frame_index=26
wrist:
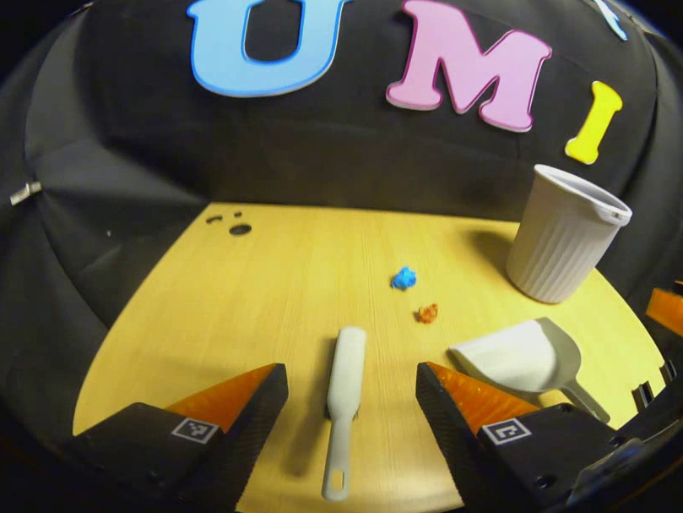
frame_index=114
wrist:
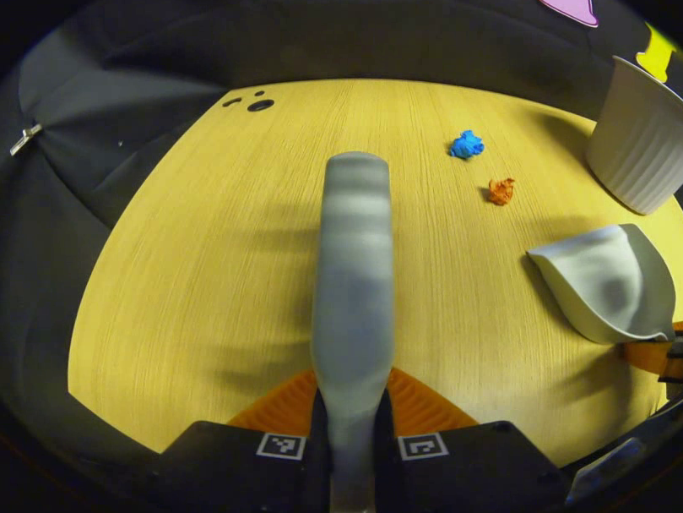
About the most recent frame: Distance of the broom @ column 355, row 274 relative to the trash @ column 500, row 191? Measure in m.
It comes to 0.246 m.
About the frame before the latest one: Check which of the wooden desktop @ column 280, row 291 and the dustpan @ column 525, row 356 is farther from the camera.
The wooden desktop, it's more distant.
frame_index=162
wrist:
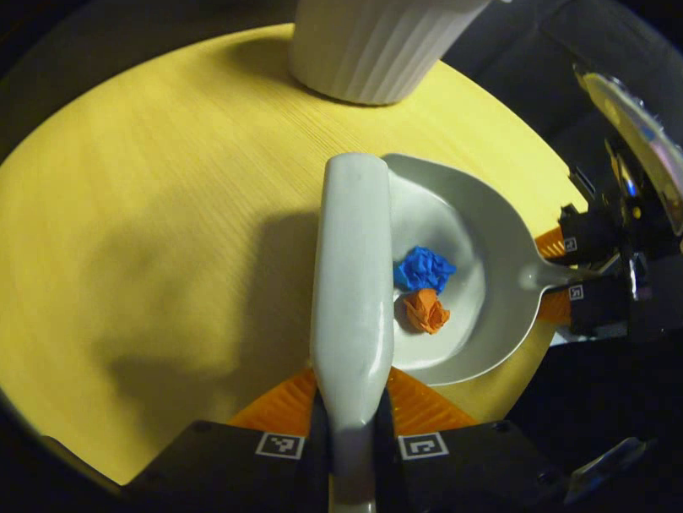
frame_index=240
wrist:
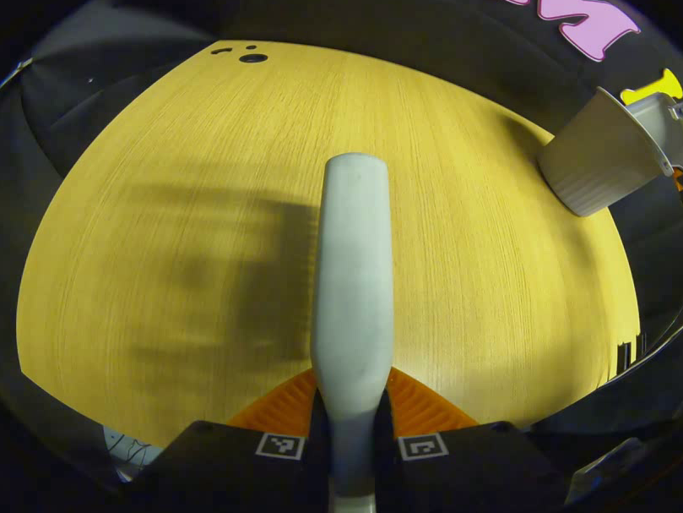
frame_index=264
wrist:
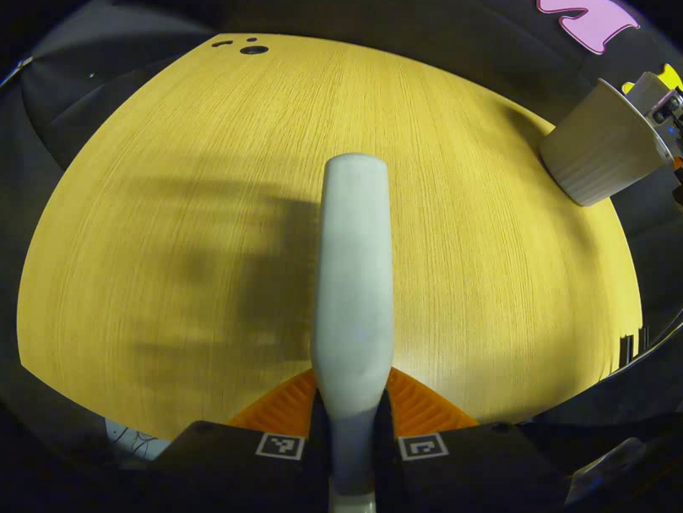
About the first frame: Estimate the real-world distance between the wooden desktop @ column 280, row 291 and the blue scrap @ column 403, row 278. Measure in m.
Close to 0.217 m.
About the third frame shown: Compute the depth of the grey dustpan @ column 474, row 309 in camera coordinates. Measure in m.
The grey dustpan @ column 474, row 309 sits about 0.221 m away.
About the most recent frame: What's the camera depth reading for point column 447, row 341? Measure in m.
That's 0.236 m.
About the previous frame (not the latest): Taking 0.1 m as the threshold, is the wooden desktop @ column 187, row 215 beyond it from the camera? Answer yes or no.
Yes
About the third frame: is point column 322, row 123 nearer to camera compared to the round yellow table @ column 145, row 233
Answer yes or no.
No
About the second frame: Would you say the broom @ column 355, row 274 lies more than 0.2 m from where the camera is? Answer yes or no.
No
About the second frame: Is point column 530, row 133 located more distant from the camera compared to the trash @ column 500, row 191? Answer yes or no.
Yes
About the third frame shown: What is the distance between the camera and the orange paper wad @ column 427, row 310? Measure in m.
Approximately 0.199 m.
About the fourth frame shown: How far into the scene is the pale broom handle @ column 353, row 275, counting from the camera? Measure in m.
Roughly 0.116 m.
